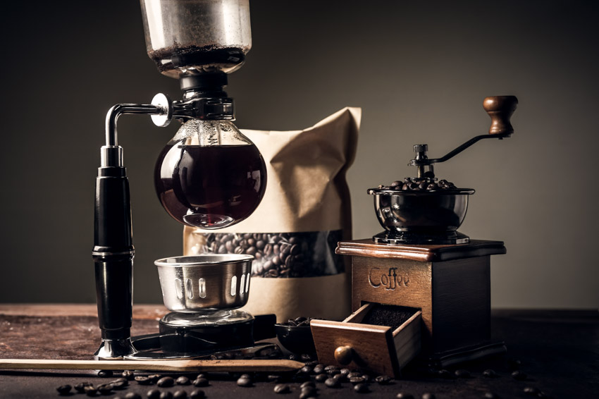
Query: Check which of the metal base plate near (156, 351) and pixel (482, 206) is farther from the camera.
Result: Pixel (482, 206), I'd say.
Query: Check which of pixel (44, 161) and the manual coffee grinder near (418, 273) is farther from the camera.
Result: Pixel (44, 161), I'd say.
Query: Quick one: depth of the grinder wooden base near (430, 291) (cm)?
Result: I'd estimate 82.5 cm.
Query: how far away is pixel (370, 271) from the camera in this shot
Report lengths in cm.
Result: It's 87.5 cm away.
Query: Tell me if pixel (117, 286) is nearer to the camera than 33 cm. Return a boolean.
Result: False
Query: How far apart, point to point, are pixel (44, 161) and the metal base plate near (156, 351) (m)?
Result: approx 0.468 m
